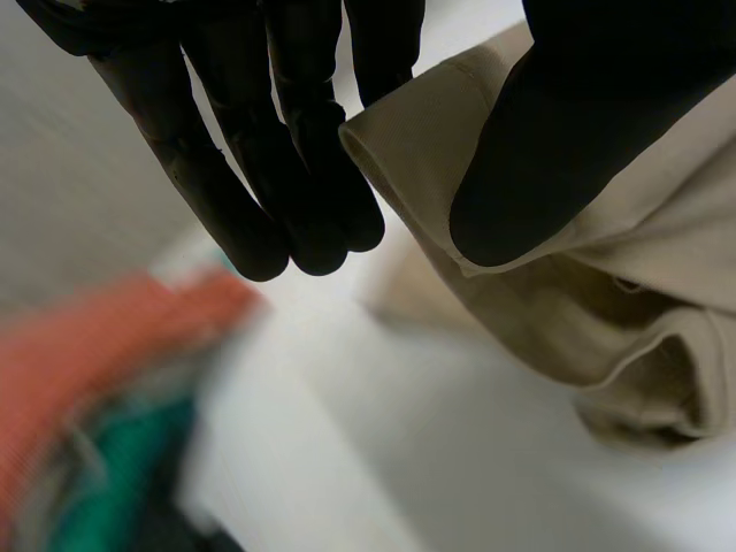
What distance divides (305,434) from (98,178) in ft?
1.618

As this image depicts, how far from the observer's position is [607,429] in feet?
0.666

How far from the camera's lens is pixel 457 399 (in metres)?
0.255

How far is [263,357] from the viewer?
362 mm

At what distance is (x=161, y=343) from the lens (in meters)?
0.347

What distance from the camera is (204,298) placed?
15.76 inches

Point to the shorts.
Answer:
(552,309)

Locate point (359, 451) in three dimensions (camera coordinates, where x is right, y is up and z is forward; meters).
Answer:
(-0.006, -0.101, 0.264)

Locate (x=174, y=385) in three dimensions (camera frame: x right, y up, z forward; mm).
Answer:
(-147, -80, 338)

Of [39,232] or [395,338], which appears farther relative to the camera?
[39,232]

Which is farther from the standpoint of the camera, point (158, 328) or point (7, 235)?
point (7, 235)

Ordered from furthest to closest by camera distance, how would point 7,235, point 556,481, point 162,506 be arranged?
point 7,235 → point 162,506 → point 556,481

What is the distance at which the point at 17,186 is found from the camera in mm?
552

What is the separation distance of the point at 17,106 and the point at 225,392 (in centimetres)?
45.6

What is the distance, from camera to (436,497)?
223mm

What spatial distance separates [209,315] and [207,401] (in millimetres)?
72

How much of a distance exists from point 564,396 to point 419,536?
0.098 metres

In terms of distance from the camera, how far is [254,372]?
0.356m
